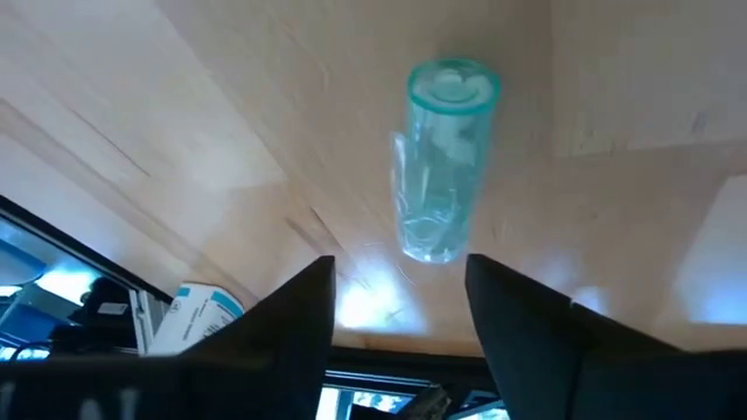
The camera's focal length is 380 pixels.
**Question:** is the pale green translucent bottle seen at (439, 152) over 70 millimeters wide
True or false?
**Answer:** false

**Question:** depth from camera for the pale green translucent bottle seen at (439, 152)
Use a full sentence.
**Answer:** The distance from the camera to the pale green translucent bottle seen at (439, 152) is 10.9 centimeters.

